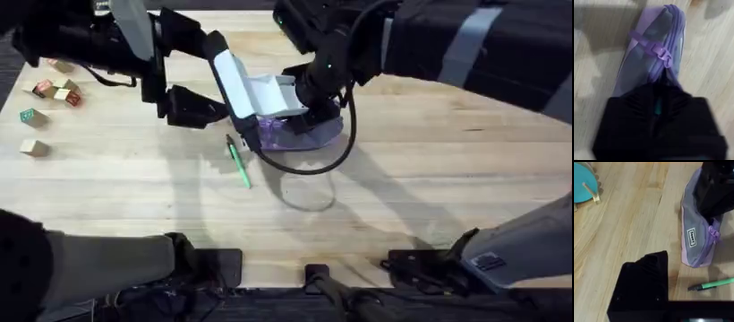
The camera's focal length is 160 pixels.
Does the bright green pen at pixel (x=721, y=283) appear deeper in the image than the spot at (x=626, y=210)? Answer yes or no.

No

how far away is the wooden rack at pixel (x=591, y=192) from the camera in this shot

Roughly 0.425 m

At what distance from the camera does the lilac bag at pixel (x=697, y=238) appear?

Roughly 0.315 m

